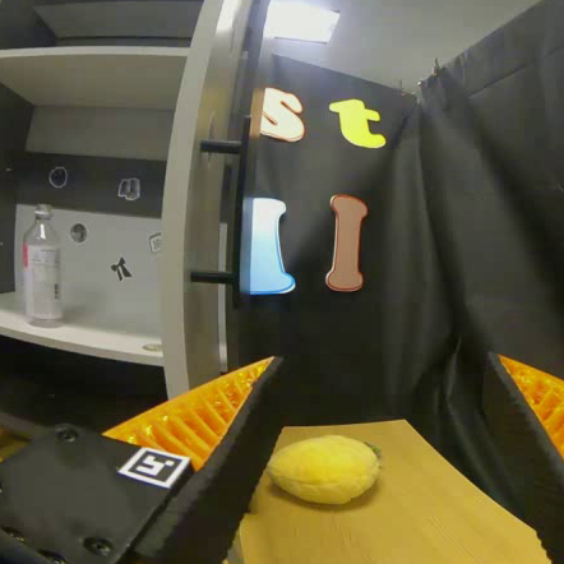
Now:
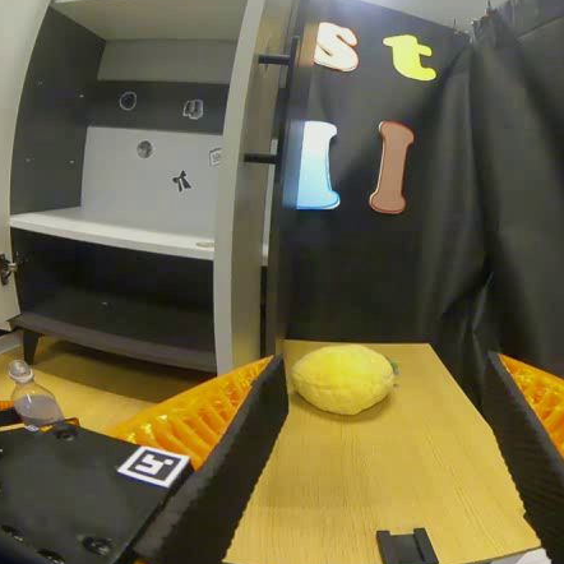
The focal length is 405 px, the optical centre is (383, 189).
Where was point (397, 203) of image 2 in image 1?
[354, 280]
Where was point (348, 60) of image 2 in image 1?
[294, 129]
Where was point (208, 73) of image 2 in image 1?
[144, 147]
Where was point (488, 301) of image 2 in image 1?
[459, 371]
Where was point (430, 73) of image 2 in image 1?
[379, 139]
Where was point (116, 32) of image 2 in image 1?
[45, 96]
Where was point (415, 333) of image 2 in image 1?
[387, 411]
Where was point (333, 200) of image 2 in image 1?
[288, 284]
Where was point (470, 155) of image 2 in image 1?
[425, 222]
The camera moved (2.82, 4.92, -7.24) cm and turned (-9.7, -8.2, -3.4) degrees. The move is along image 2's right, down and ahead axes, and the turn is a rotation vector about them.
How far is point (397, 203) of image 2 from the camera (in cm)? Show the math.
Same point in image 1: (354, 280)
Lens distortion: too large to triangulate
Depth ≈ 124.3 cm
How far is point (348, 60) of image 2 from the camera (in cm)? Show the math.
Same point in image 1: (294, 129)
Lens distortion: too large to triangulate
Depth ≈ 118.7 cm
